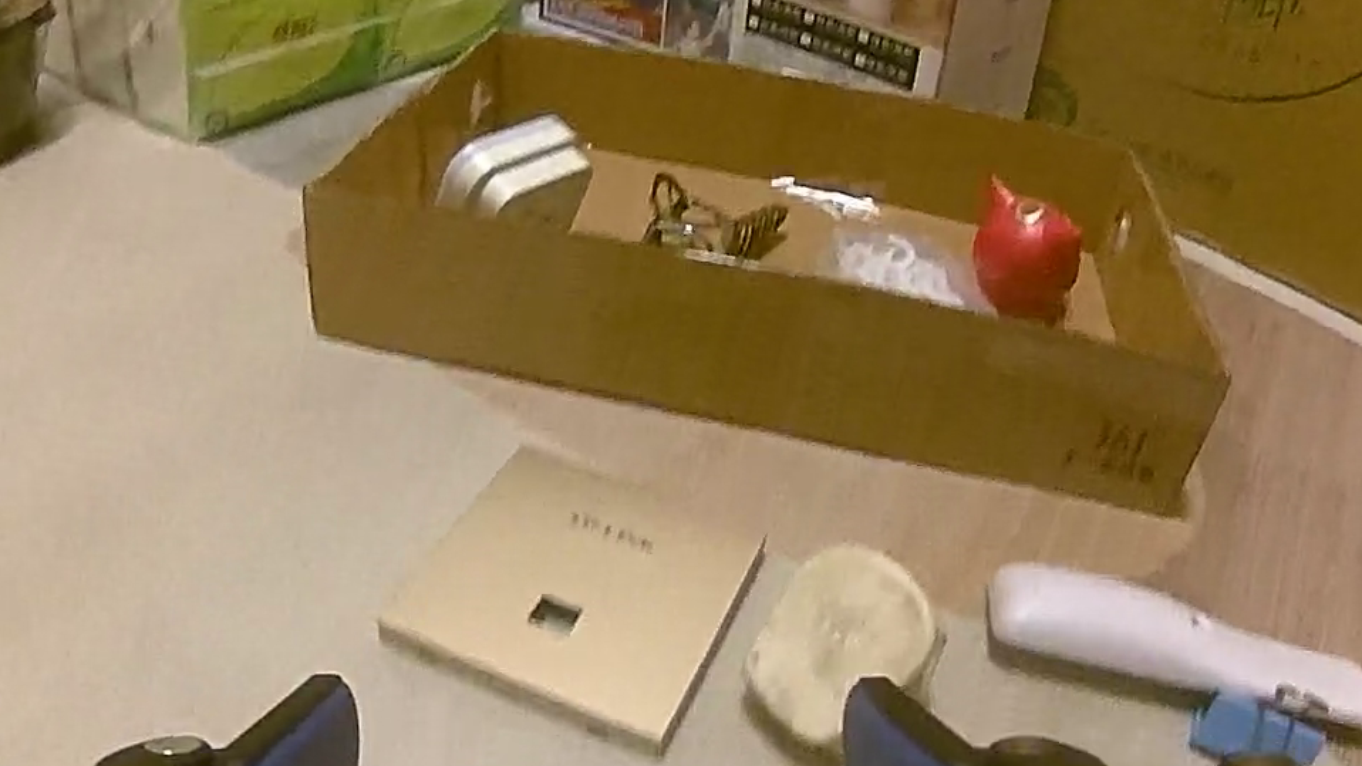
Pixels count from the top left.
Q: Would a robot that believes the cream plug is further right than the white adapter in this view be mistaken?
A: No.
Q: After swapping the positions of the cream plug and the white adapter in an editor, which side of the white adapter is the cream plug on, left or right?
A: Left.
